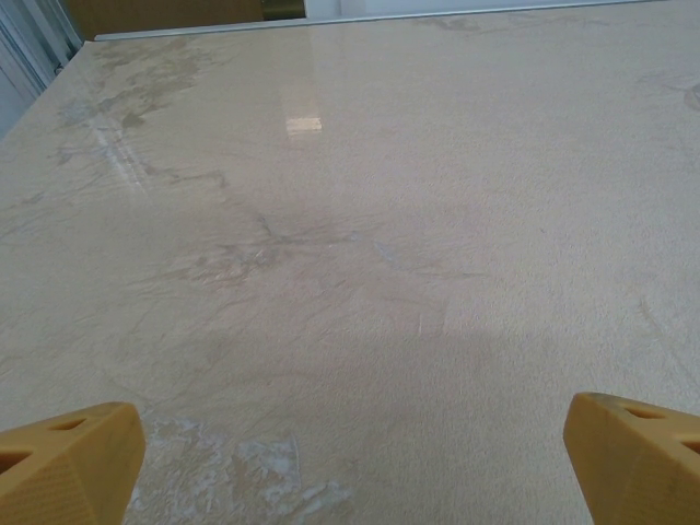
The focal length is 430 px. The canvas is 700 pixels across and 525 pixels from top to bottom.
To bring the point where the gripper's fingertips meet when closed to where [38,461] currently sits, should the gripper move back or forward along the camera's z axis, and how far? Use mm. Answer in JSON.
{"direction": "back", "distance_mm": 27}

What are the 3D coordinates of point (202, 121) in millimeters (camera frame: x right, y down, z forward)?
(-97, -93, 287)

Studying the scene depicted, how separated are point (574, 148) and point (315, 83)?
177 mm

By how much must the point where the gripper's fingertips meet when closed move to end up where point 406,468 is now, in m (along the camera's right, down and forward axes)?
(0.020, 0.037, 0.050)

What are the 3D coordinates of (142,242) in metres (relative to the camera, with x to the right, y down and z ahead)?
(-0.105, -0.009, 0.220)

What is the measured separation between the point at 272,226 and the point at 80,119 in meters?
0.19

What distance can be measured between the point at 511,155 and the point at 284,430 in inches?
7.39

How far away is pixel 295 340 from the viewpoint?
17.8 centimetres

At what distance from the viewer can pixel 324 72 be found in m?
0.32

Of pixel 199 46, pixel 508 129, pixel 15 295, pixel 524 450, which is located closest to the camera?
pixel 524 450

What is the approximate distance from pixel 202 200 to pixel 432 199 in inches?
4.95

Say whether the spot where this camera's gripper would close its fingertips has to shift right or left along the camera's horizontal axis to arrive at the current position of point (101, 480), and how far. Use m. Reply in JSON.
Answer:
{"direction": "left", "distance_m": 0.048}

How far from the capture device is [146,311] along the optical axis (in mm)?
193

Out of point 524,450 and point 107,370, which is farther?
point 107,370

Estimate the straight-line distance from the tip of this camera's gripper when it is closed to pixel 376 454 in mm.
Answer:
64

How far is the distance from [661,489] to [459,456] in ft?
0.28

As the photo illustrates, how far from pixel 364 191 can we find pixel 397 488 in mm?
144

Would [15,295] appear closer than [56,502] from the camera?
No

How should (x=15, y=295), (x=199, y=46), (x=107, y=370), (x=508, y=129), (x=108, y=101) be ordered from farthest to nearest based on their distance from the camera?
(x=199, y=46) > (x=108, y=101) > (x=508, y=129) > (x=15, y=295) > (x=107, y=370)

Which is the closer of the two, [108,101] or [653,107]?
[653,107]

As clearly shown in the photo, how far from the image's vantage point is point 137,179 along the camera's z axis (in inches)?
9.97

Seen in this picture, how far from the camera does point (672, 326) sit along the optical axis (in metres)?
0.17

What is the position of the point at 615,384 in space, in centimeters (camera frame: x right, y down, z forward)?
(10.0, 4.6, 15.6)

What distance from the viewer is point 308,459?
14.8cm

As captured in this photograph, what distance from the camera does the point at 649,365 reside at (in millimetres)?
159

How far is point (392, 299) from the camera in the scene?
187mm

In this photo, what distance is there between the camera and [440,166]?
0.24 meters
